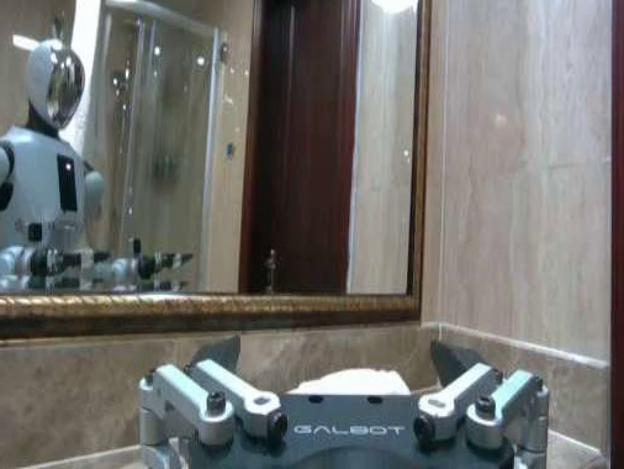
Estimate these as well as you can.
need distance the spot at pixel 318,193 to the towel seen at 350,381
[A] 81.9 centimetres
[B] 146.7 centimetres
[A]
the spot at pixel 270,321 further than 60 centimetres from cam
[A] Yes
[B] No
[A]
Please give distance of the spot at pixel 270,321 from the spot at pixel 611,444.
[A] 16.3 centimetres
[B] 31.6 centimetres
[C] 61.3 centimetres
[C]
